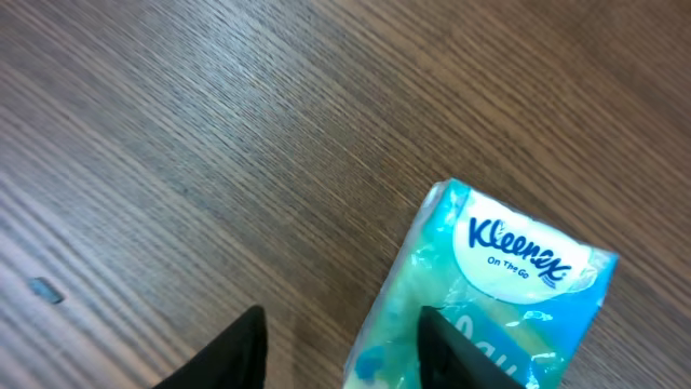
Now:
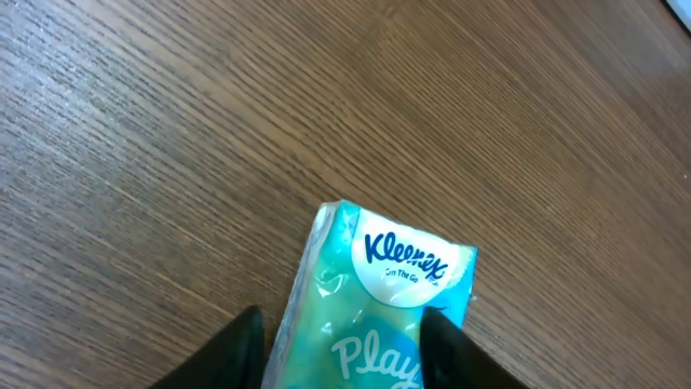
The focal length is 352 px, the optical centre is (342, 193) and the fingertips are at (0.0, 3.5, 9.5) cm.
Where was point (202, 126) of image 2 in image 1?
[422, 102]
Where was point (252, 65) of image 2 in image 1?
[471, 43]
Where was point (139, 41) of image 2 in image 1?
[375, 26]
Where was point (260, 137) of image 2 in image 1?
[475, 114]
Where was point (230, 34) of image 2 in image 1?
[453, 13]
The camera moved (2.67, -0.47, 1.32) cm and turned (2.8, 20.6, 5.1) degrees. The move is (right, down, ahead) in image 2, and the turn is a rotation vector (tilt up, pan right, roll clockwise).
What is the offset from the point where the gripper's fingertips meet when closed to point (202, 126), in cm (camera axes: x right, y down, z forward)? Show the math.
In image 1: (422, 102)
Lens distortion: small
Corrected for the turn = (422, 102) rotated by (-2.8, -20.6, -5.1) degrees = (286, 120)
Parallax in x = 286 - 202 = 84 px
Pixels from centre = 286 - 342 = -56 px
Depth = (focal length * move right - pixels from centre * move ahead) / parallax = (352 * 2.67 - (-56) * 1.32) / 84 = (939.84 - (-73.92)) / 84 = 1013.76 / 84 = 12.1 cm
Right of the camera = (x - centre x) * depth / focal length = (202 - 342) * 12.1 / 352 = -4.8 cm
Down from the camera = (y - centre y) * depth / focal length = (126 - 193) * 12.1 / 352 = -2.3 cm
Offset = (right, down, depth) - fingertips = (-4.8, -2.3, 12.1) - (0.0, 3.5, 9.5) = (-4.8, -5.8, 2.6) cm
If I closed now, would that point be between the fingertips? no
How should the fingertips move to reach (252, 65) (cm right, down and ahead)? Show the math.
In image 1: (471, 43)
Lens distortion: small
Corrected for the turn = (471, 43) rotated by (-2.8, -20.6, -5.1) degrees = (326, 66)
Parallax in x = 326 - 252 = 74 px
Pixels from centre = 326 - 342 = -16 px
Depth = (focal length * move right - pixels from centre * move ahead) / parallax = (352 * 2.67 - (-16) * 1.32) / 74 = (939.84 - (-21.12)) / 74 = 960.96 / 74 = 13.0 cm
Right of the camera = (x - centre x) * depth / focal length = (252 - 342) * 13.0 / 352 = -3.3 cm
Down from the camera = (y - centre y) * depth / focal length = (65 - 193) * 13.0 / 352 = -4.7 cm
Offset = (right, down, depth) - fingertips = (-3.3, -4.7, 13.0) - (0.0, 3.5, 9.5) = (-3.3, -8.2, 3.5) cm
If I closed now, would that point be between the fingertips? no
